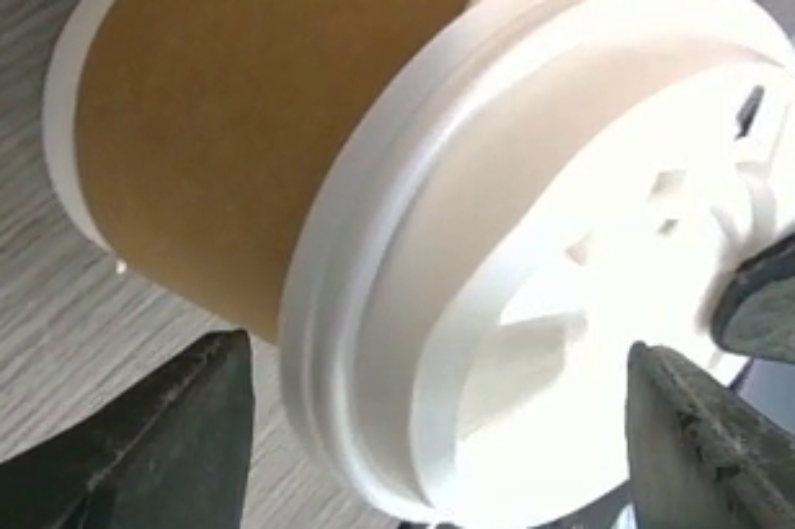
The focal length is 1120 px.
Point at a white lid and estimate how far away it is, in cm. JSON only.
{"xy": [563, 179], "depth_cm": 12.6}
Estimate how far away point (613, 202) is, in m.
0.135
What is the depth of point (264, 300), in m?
0.153
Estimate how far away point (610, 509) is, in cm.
43.0
